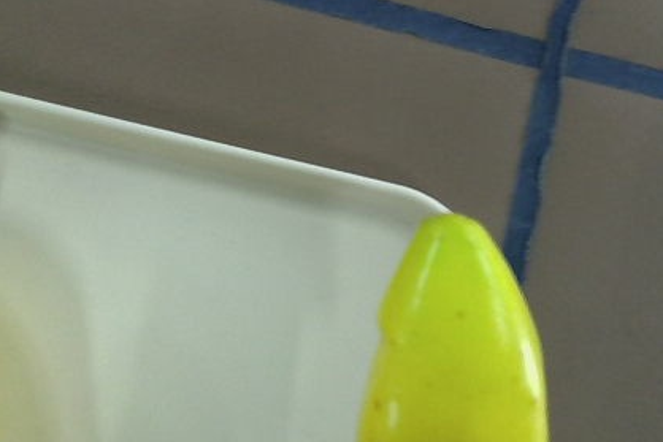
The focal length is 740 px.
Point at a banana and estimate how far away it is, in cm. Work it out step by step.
Position in the image: (452, 439)
Edges: (371, 372), (543, 372)
Size in the image = 543 - 371 = 172 px
Real size ≈ 3.3 cm
Depth = focal length · real size / size in the image = 740 · 3.3 / 172 = 14.2 cm
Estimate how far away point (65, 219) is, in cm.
22.8
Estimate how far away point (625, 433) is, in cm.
23.6
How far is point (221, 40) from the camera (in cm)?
23.9
